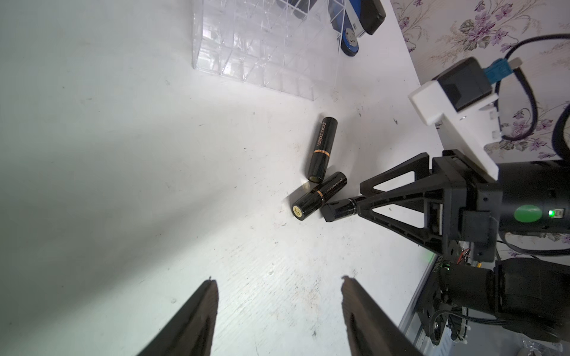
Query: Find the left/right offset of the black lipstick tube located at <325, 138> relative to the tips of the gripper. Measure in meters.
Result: From here, 0.052 metres to the right.
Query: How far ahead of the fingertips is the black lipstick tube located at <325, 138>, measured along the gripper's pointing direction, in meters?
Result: 0.166 metres or so.
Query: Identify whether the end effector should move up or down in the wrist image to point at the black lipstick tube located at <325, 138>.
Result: It's up.
